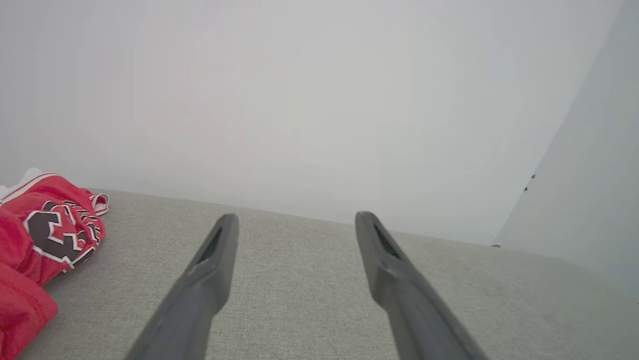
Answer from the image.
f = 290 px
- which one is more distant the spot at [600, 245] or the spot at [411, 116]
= spot at [600, 245]
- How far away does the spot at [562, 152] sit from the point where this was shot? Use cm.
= 78.7
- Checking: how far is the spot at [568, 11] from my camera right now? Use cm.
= 60.2
